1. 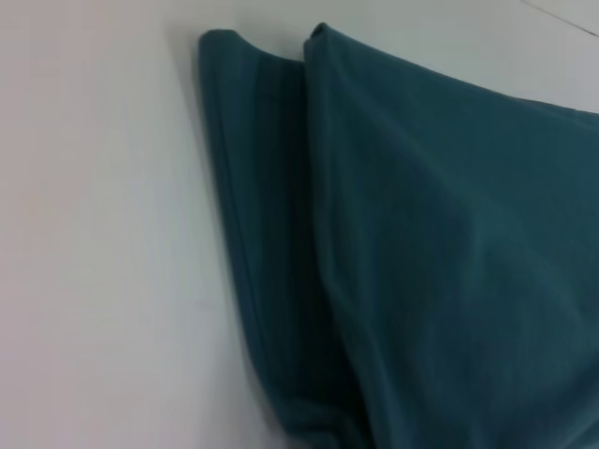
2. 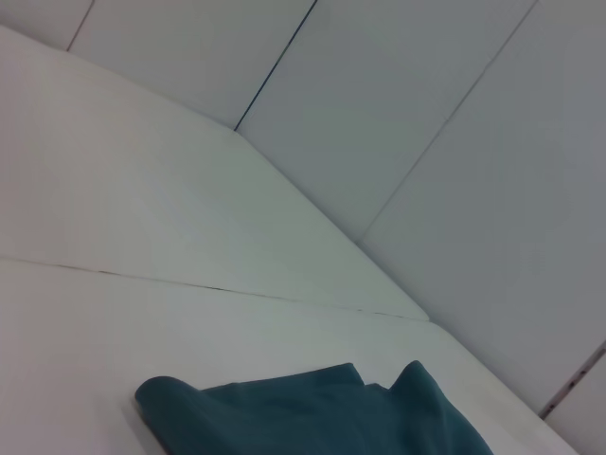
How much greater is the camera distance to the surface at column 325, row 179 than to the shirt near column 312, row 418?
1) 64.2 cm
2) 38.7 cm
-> 1
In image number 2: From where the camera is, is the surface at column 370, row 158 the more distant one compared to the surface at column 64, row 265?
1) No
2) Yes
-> 2
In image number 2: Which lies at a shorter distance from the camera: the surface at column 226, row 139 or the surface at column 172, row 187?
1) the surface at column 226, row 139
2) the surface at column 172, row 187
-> 2
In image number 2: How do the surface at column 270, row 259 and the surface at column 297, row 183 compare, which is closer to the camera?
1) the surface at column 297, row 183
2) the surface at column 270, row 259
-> 2
